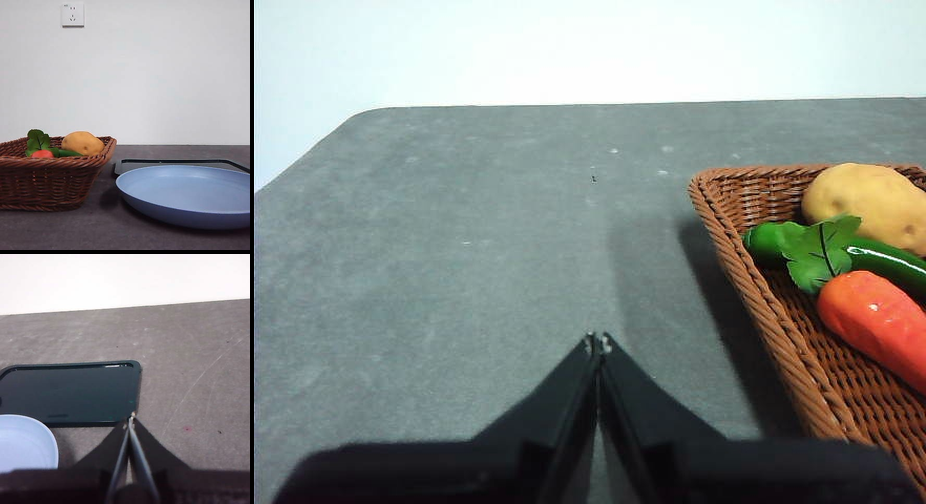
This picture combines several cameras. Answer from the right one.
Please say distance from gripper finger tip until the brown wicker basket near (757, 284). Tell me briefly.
About 0.144 meters.
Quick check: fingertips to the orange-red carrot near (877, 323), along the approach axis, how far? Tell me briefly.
Approx. 0.110 meters.
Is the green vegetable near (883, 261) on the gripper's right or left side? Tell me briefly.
Should be right.
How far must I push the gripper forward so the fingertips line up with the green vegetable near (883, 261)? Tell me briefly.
Roughly 0.176 meters.
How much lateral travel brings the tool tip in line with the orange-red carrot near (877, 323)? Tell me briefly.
About 0.148 meters to the right.
